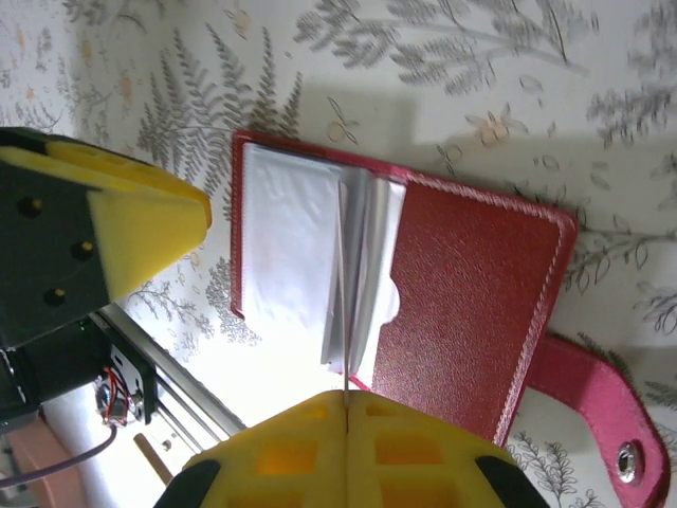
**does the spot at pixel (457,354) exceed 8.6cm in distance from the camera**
Yes.

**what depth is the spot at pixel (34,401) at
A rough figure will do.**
About 36cm.

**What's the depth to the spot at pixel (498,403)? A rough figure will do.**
About 14cm.

